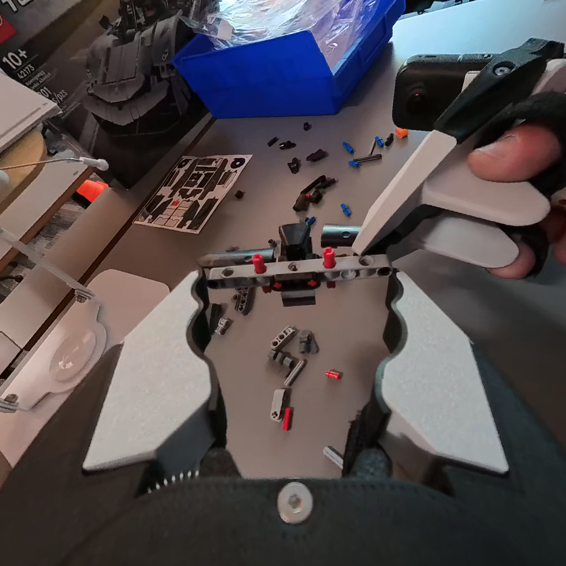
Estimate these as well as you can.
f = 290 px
Give me the range from the camera to the loose red pin at (333, 374). Use cm. Round it. Format: JSON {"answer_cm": 21}
Which has the larger distance to the camera, the spot at (315, 122) or the lego assembly at (296, 267)? Format: JSON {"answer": "spot at (315, 122)"}
need distance the spot at (423, 90) to the spot at (554, 429)
Use cm. Round it. Format: JSON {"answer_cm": 23}
What distance is the tabletop at (531, 343) from the camera at? Use cm. Round it. Format: JSON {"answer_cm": 18}
Need depth of the sticker sheet at (193, 193) from the camera. Use cm. Round it. Format: JSON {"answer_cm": 46}
How much distance separates the camera from the spot at (34, 33)? Use cm. Round it. Format: JSON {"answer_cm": 41}
Guess how far the lego box at (72, 43) is from the lens. Use cm. Round it. Format: JSON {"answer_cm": 44}
what's the real distance the tabletop at (531, 343) to the lego assembly at (296, 267)
Use cm. Round it. Format: JSON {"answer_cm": 16}
